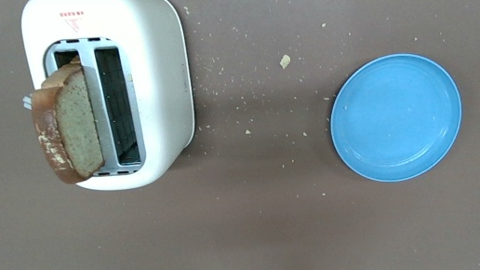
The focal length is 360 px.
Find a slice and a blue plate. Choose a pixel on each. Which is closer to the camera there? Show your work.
Slice: at (60, 104), depth ≈ 32.7 cm
Blue plate: at (395, 116), depth ≈ 55.8 cm
Compare the depths: 32.7 < 55.8
Answer: slice
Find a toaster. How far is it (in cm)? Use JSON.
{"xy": [123, 30], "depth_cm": 36.1}
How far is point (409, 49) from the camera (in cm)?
53.2
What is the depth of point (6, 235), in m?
0.61
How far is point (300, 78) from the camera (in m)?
0.54
